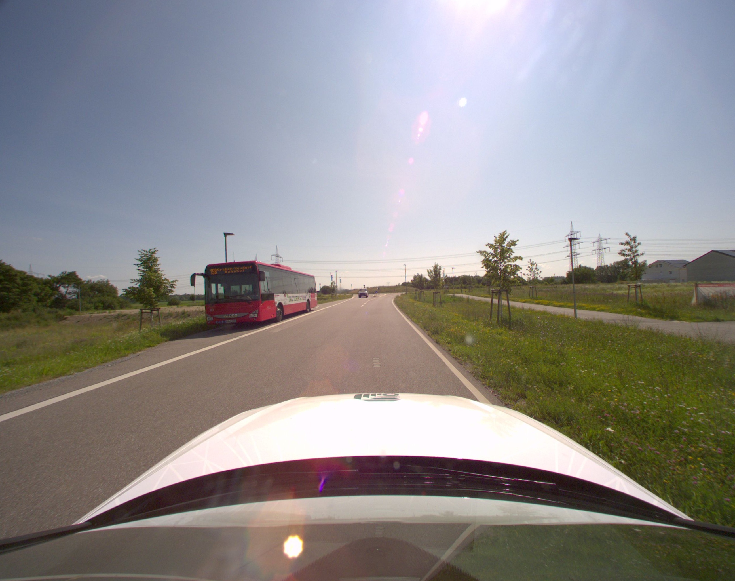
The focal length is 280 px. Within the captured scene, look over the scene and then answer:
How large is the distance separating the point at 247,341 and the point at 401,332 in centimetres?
503

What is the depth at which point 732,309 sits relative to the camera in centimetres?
1711

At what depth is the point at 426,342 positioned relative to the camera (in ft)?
25.6

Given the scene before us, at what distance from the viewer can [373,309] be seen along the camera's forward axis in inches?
842

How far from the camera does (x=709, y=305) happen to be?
1843cm

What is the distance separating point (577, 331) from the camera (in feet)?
33.2

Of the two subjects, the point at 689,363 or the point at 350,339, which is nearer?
the point at 689,363

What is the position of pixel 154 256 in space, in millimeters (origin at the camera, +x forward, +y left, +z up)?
(12832, 10200, 1490)

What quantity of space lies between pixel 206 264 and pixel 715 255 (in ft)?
360

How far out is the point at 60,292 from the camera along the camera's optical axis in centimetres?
7238

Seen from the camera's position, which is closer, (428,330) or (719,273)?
(428,330)

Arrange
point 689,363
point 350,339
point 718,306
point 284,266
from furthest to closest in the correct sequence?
point 718,306 > point 284,266 > point 350,339 > point 689,363

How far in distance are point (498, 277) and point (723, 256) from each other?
98.6 m

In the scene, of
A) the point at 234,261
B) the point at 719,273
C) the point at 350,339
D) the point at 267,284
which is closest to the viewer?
the point at 350,339

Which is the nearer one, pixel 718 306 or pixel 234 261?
pixel 234 261

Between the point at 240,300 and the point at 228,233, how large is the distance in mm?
5856

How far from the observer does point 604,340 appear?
8.38 m

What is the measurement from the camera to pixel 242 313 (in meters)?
11.9

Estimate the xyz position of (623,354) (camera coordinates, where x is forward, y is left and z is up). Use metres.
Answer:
(6.58, -6.00, -1.55)

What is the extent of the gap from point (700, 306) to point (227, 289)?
98.8 ft

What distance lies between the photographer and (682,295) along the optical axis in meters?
21.0

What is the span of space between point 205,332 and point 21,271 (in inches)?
3211

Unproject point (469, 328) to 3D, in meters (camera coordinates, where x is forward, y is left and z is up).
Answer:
(9.13, -3.22, -1.31)
